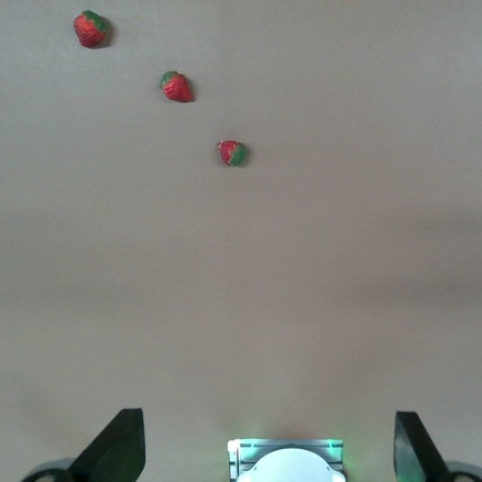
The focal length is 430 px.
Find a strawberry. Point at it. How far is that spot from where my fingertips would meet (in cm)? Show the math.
Where the fingertips would meet: at (274, 420), depth ≈ 16.4 cm
Strawberry: at (90, 26), depth ≈ 47.9 cm
Forward = object depth - fingertip depth = 47.9 - 16.4 = 31.5 cm
Right of the fingertips ≈ -22.9 cm
Down from the fingertips ≈ -33.1 cm
Straight-line distance = sqrt(forward^2 + right^2 + down^2) = sqrt(31.5^2 + (-22.9)^2 + (-33.1)^2) = 51.1 cm
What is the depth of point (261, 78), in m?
0.52
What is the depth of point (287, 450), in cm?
71.0
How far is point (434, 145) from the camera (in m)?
0.56
